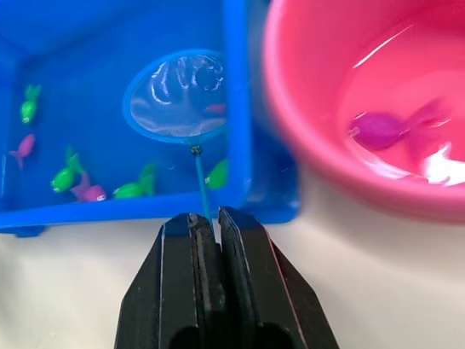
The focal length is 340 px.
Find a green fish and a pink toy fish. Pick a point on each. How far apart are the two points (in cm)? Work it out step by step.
Green fish: at (28, 110), depth ≈ 31.0 cm
Pink toy fish: at (26, 145), depth ≈ 30.7 cm
Difference in the image plane ≈ 3.3 cm
Depth difference = 31.0 - 30.7 = 0.3 cm
Straight-line distance = √(difference in the image plane² + depth difference²) = √(3.3² + 0.3²) = 3.3 cm
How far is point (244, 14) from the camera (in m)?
0.140
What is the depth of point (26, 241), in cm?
30.4
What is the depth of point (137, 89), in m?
0.219
